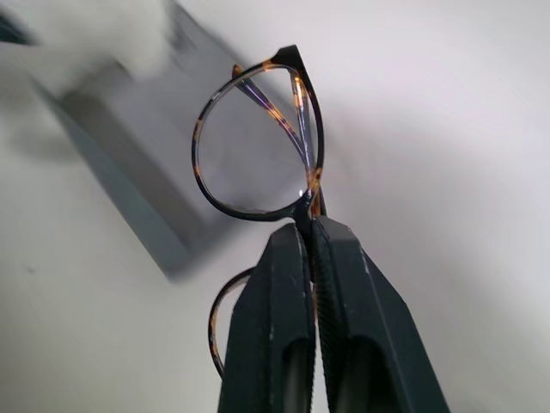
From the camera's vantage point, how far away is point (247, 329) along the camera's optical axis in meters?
0.06

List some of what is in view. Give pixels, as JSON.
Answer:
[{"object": "thin round-lensed glasses", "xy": [257, 145]}]

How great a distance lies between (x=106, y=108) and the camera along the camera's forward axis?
0.800 ft

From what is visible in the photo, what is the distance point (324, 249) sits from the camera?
0.255 ft

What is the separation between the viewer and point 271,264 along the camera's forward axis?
0.239 ft

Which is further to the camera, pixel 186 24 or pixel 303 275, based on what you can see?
pixel 186 24

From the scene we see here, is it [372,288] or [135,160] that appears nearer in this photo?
[372,288]

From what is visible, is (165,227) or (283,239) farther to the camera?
(165,227)

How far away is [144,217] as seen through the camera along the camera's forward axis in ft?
0.67

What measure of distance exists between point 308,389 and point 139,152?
0.20m

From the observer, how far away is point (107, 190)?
0.700 ft

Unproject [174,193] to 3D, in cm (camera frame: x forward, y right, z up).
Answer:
(20.8, -6.0, 0.7)

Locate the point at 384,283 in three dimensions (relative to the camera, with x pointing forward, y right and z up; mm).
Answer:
(69, 23, -16)

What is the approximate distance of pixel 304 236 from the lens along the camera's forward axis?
0.09 metres

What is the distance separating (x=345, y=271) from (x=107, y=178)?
0.636ft

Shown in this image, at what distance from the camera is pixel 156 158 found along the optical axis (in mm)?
221

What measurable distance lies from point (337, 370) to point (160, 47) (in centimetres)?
27.3

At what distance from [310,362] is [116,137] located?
21.8 cm
